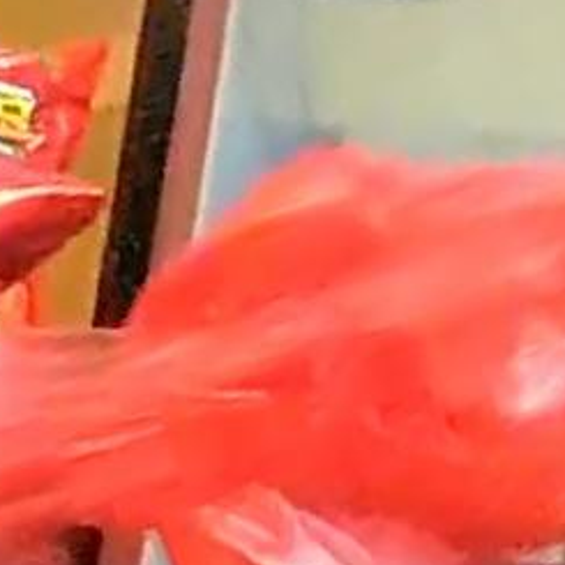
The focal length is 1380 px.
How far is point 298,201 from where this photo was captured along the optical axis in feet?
1.046

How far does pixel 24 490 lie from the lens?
0.978ft

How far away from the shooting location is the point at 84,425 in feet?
0.988

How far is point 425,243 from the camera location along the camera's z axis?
0.305m

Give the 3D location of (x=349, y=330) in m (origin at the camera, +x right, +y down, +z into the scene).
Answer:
(0.015, 0.011, 0.301)

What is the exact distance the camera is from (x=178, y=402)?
30.3 cm

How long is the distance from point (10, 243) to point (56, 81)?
0.157 m

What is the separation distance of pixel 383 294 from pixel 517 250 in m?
0.031

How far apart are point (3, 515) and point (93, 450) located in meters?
0.024

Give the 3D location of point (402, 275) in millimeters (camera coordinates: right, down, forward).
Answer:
(26, -1, 302)

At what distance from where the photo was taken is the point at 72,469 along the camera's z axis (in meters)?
0.300

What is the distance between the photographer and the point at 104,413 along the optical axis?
0.991 feet

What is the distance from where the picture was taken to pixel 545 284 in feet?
0.987

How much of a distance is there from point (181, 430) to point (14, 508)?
0.129ft

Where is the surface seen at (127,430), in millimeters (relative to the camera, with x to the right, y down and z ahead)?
(-34, 32, 302)

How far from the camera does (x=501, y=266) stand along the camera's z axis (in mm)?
300
